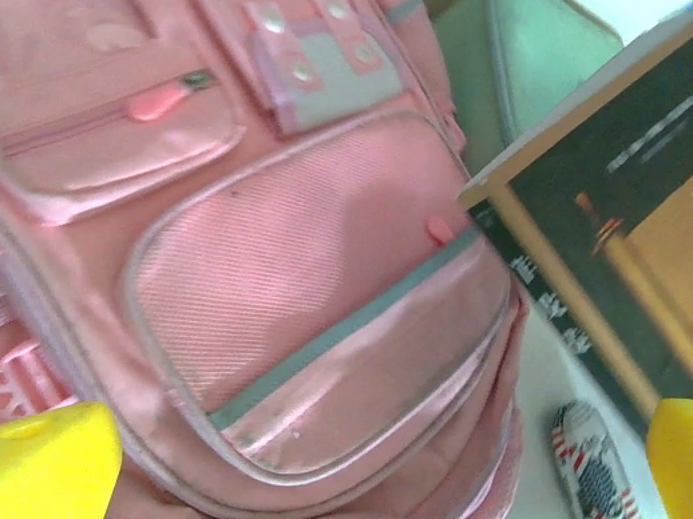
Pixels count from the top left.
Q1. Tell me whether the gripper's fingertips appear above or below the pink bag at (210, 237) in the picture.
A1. The gripper's fingertips appear below the pink bag at (210, 237) in the picture.

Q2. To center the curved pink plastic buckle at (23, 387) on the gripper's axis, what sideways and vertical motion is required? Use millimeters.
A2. It's 146 mm to the left and 77 mm down.

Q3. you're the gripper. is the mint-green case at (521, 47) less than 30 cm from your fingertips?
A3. no

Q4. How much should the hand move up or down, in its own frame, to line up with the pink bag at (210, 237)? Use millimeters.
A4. The TCP, moving up or down in the gripper's frame to center on the pink bag at (210, 237), needs to go 33 mm down.

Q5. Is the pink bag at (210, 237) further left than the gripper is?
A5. yes

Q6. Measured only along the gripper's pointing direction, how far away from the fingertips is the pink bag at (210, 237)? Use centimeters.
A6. I'd say 14.5 cm.

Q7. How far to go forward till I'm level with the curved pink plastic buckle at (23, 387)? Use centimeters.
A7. 9.4 cm from the fingertips.

